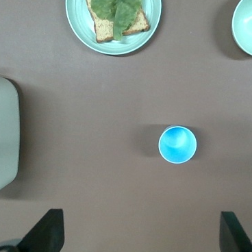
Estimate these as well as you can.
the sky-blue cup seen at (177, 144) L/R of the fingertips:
Right
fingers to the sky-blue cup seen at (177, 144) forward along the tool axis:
44.6 centimetres
